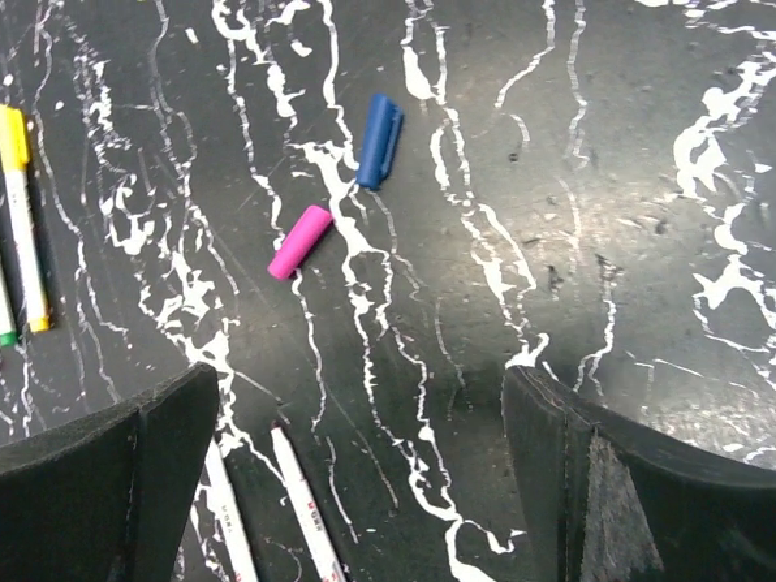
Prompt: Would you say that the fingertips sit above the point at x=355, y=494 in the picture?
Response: yes

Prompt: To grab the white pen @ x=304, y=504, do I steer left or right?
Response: left

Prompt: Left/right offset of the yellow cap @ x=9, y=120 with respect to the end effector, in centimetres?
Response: 22.0 cm left

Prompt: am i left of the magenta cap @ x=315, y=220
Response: no

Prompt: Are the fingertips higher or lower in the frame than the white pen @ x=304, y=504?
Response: higher

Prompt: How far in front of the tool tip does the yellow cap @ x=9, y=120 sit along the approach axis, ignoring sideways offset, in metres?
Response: 0.213 m

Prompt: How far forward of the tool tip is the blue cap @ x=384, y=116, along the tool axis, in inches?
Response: 5.4 in

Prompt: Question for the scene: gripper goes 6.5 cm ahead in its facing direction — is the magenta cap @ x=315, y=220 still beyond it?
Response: yes

